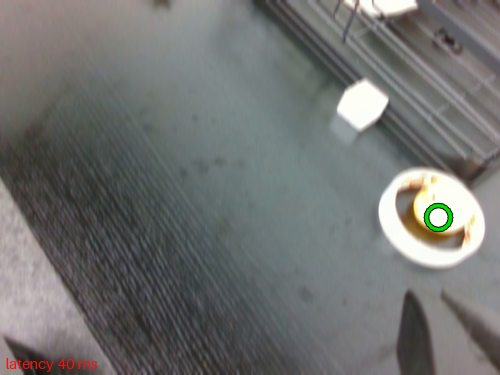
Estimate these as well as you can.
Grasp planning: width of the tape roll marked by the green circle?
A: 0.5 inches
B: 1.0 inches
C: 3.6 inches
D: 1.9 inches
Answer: C
